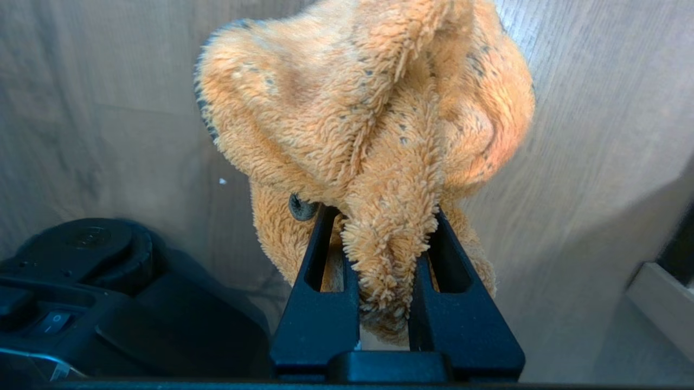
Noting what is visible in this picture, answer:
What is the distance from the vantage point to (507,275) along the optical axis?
1.569ft

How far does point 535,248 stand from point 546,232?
0.028 metres

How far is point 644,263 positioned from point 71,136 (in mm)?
738

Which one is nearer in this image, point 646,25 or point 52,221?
point 646,25

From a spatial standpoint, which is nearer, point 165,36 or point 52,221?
point 165,36

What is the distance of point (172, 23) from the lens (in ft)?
1.198

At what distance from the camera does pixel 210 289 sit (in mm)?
519

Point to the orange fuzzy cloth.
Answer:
(368,108)

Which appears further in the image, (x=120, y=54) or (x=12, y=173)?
(x=12, y=173)

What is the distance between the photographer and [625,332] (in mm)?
486

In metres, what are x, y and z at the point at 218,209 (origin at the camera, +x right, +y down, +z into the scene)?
(-0.171, 0.017, 0.456)

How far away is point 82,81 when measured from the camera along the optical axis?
402 millimetres

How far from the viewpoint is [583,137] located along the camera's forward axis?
384mm

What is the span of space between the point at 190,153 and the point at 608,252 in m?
0.538

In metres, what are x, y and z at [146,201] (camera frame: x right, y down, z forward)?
(-0.270, 0.007, 0.461)

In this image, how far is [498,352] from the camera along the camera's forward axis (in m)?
0.068

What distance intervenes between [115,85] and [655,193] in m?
0.637

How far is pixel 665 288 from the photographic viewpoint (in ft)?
1.365
